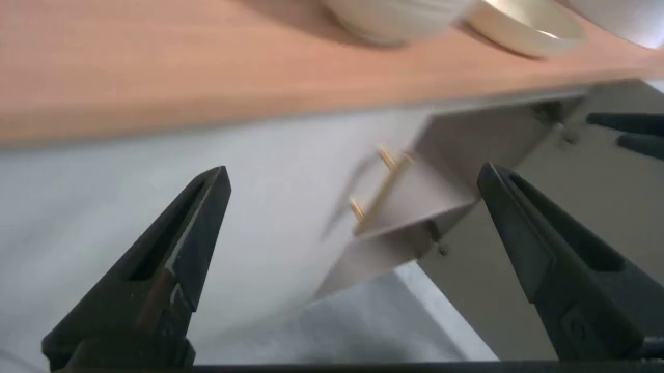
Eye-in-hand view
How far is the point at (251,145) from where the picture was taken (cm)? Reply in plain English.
The point at (251,145) has a depth from the camera of 24 centimetres.
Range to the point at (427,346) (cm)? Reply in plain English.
From the viewpoint of this photo, the point at (427,346) is 93 centimetres away.
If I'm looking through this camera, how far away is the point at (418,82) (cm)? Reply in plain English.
Along the camera's viewing axis, the point at (418,82) is 22 centimetres out.
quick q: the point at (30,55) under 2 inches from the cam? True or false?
false
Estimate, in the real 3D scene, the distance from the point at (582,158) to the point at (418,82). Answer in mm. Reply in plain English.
The real-world distance between the point at (582,158) and the point at (418,82) is approximately 482 millimetres.
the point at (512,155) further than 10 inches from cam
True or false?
true
